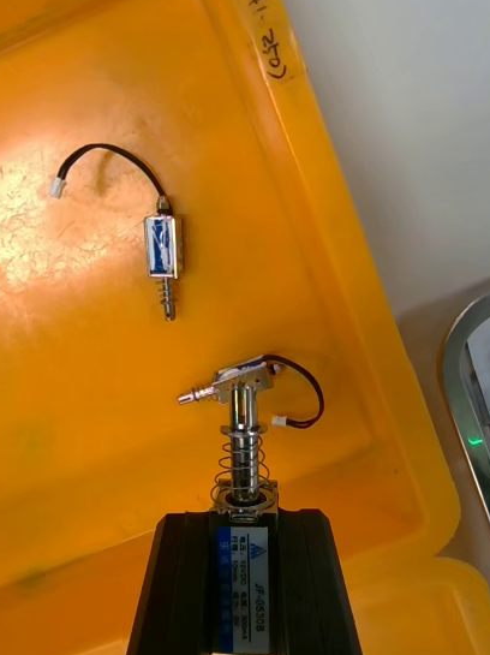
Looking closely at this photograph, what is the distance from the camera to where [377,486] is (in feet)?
0.83

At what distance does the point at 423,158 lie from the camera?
0.770ft

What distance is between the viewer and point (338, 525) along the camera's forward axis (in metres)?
0.24

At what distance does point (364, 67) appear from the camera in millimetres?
223

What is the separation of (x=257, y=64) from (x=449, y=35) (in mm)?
121

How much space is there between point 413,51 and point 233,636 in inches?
9.73

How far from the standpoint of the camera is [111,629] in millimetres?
239

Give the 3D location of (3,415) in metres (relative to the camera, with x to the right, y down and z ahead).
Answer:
(-0.137, 0.049, 0.268)

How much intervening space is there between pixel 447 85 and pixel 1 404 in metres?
0.29

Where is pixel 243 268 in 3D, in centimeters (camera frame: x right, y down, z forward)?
(-0.1, -3.1, 24.7)

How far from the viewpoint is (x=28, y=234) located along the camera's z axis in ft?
0.79

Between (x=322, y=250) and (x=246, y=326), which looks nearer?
(x=322, y=250)

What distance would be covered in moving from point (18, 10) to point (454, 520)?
0.963ft

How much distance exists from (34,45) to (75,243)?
0.313 feet

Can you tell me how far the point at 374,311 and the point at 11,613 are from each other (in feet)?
0.90

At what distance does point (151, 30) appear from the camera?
0.21 m

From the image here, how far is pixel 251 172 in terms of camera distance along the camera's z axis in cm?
23.3

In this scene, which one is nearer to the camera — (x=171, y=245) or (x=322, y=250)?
(x=322, y=250)

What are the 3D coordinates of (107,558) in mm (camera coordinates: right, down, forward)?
(-83, 139, 291)

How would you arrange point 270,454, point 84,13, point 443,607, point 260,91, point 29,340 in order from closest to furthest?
point 260,91 → point 84,13 → point 29,340 → point 270,454 → point 443,607

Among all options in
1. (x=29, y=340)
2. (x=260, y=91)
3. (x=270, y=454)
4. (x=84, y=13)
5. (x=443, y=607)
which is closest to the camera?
(x=260, y=91)

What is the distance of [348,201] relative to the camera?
0.574 ft

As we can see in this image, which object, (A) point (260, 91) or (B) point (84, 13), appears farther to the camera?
(B) point (84, 13)
